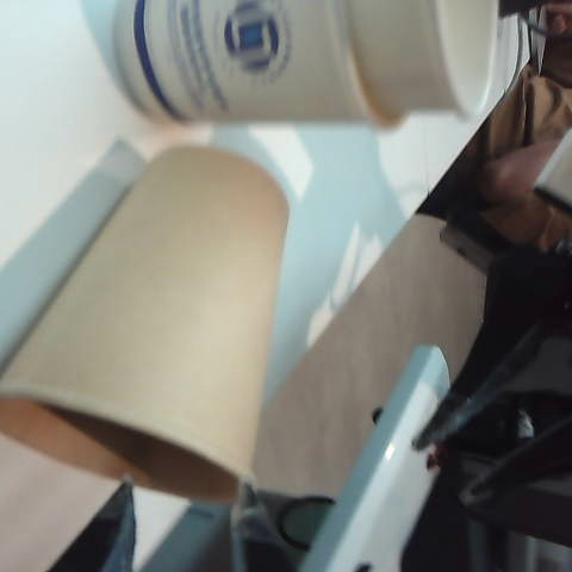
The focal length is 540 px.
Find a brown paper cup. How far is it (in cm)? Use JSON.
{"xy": [135, 380], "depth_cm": 12.3}
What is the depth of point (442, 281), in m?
3.647
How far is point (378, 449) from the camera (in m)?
0.489
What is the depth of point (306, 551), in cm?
45.7
